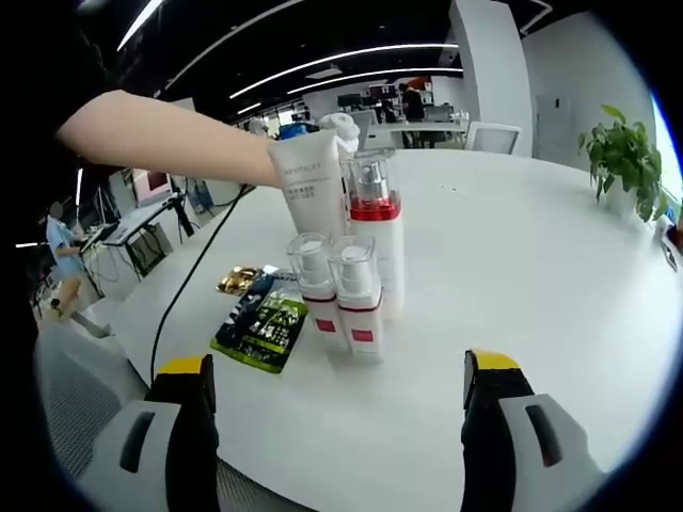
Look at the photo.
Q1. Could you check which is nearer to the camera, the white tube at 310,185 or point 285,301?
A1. The white tube at 310,185

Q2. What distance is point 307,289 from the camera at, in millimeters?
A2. 159 mm

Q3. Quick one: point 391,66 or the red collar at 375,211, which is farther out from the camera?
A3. Point 391,66

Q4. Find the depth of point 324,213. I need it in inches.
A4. 7.4 in

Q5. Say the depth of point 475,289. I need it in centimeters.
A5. 23.4 cm

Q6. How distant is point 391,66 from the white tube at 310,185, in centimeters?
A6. 613.3 cm

